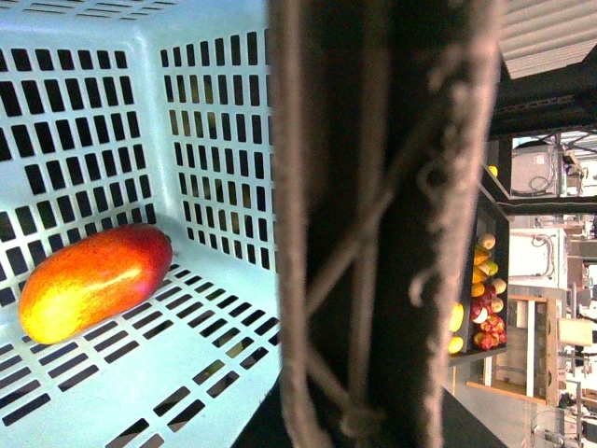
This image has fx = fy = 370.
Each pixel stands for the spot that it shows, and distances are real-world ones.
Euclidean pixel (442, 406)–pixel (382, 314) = 0.018 metres
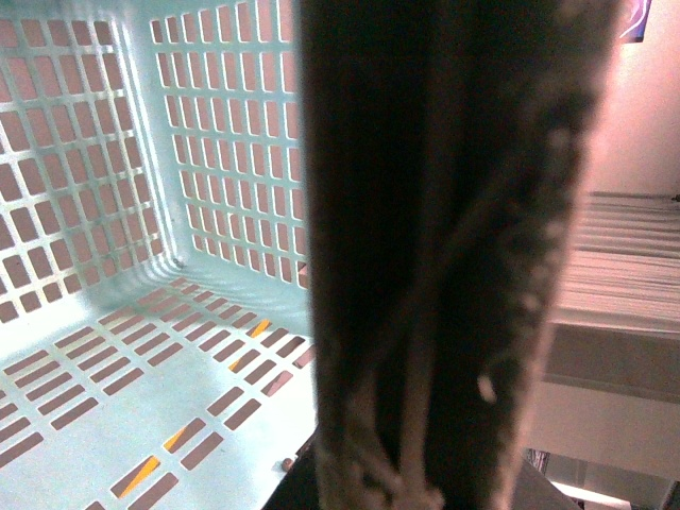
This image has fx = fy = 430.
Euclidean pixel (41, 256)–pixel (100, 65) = 0.136 metres
